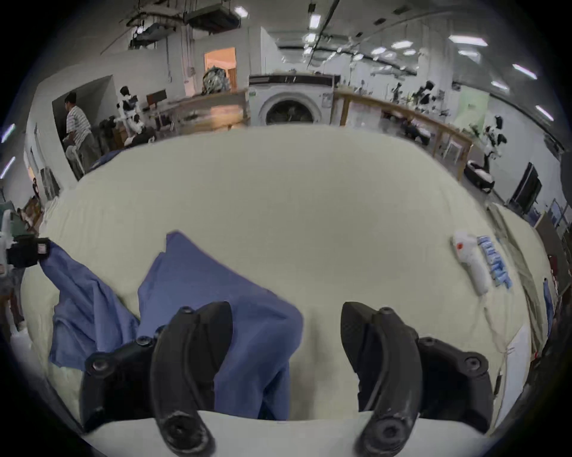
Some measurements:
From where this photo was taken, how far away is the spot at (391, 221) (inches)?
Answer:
10 inches
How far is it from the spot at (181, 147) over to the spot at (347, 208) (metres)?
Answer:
0.59 metres
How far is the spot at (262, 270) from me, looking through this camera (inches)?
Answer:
8 inches
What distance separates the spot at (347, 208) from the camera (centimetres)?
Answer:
27 centimetres
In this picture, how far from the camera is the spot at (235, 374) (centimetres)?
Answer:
11 centimetres
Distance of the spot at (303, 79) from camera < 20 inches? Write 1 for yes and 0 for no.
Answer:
0
